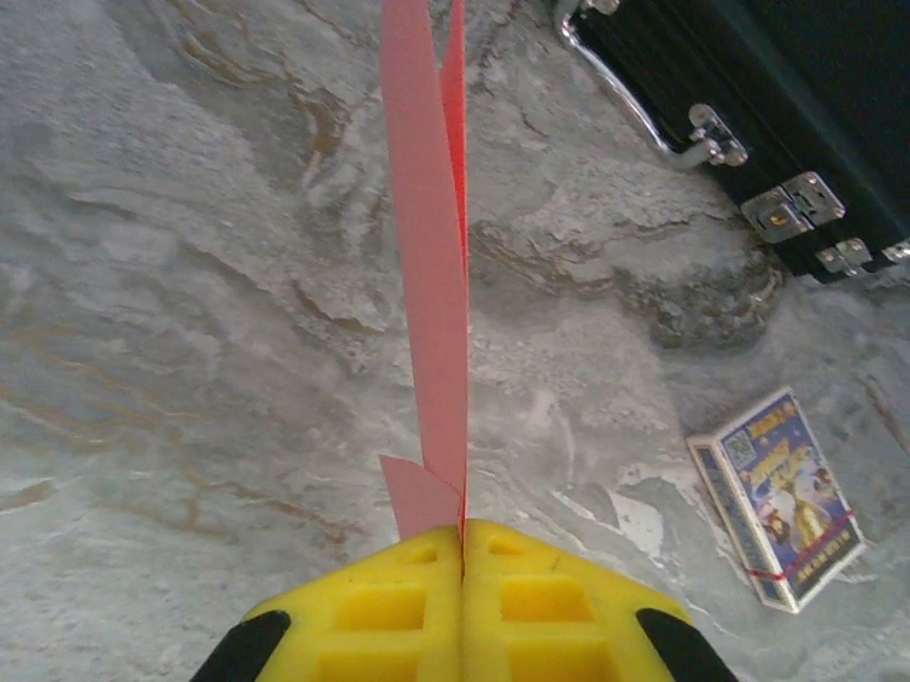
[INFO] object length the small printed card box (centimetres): 8.9
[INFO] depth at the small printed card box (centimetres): 25.7
